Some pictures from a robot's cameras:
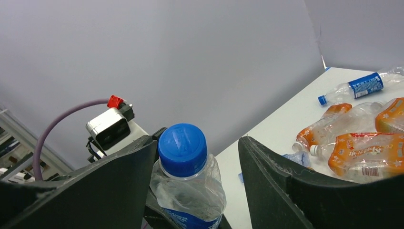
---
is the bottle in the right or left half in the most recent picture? right
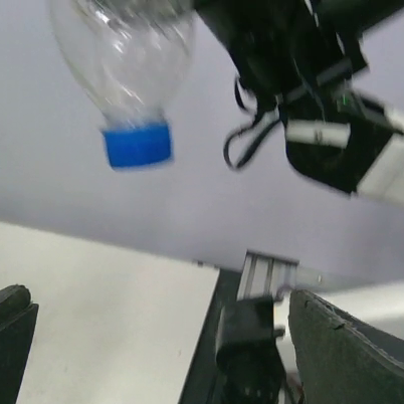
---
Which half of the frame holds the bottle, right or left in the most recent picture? left
